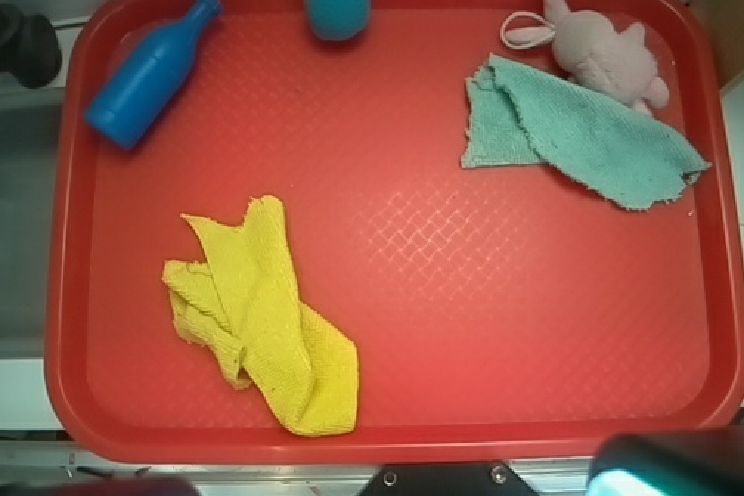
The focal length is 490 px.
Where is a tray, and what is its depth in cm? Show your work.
Pixel: (403, 445)
Edge pixels: (55, 222), (734, 211)
Apparent span = sqrt((734 - 55)**2 + (222 - 211)**2) = 679 px
Actual span ~ 42.3 cm
Distance = focal length * actual span / apparent span = 490 * 42.3 / 679 = 30.5 cm
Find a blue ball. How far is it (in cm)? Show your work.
Pixel: (337, 2)
Edge pixels: (304, 4), (369, 4)
Apparent span = 369 - 304 = 65 px
Actual span ~ 4.1 cm
Distance = focal length * actual span / apparent span = 490 * 4.1 / 65 = 30.9 cm
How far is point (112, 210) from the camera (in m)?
0.305
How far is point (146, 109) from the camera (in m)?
0.300
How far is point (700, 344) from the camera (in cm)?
30.7
